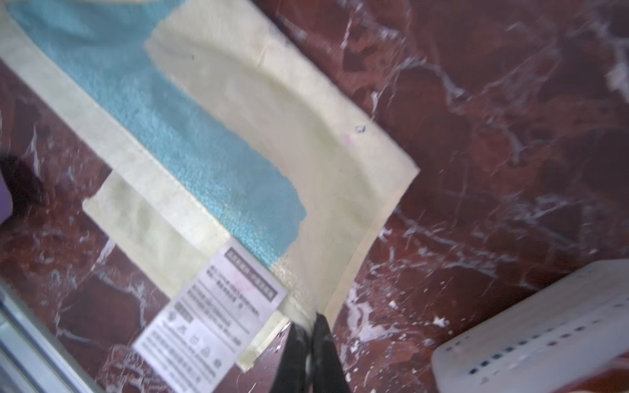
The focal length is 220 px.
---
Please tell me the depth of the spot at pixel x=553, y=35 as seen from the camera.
22.6 cm
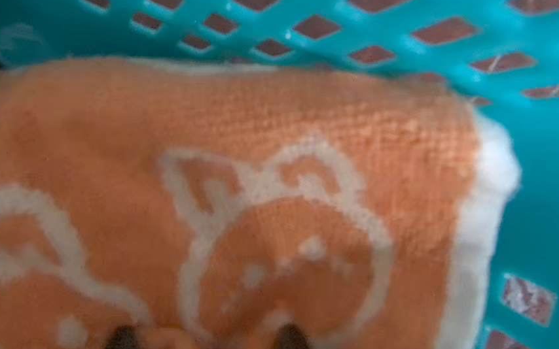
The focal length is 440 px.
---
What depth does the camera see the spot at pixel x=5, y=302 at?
8.3 cm
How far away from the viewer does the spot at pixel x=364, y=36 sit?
8.0 cm
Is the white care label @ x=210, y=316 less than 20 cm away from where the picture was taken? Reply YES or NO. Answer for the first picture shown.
YES
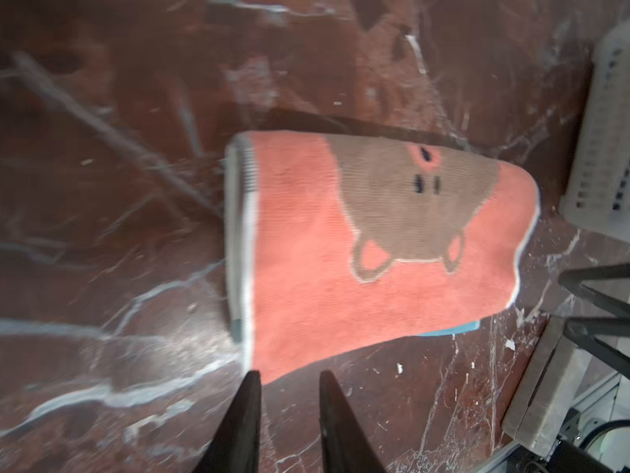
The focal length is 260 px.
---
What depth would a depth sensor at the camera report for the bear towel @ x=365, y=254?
16.9 cm
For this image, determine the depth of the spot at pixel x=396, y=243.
17.9 cm
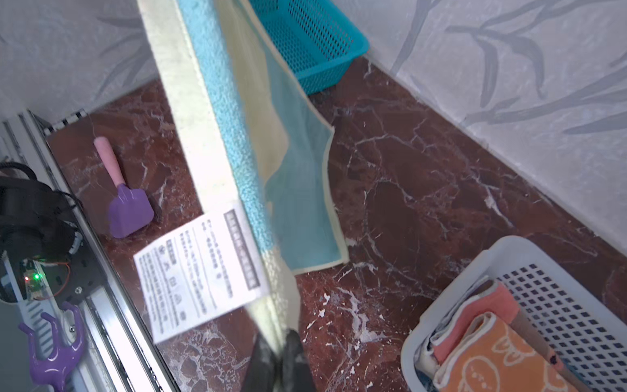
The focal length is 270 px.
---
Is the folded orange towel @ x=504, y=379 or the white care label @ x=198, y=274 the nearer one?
the white care label
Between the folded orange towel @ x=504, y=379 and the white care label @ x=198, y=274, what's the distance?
46.2 cm
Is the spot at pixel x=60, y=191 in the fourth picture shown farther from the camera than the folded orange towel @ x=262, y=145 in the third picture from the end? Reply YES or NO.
YES
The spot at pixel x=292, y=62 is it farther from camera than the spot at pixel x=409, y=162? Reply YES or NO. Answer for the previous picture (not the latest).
NO
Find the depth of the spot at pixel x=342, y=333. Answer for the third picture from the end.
9.1 cm
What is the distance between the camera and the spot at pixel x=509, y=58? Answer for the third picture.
25.0 cm
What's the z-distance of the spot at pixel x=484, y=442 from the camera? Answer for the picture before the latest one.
35.7 cm
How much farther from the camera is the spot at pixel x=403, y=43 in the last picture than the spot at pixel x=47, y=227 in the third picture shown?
56.2 cm
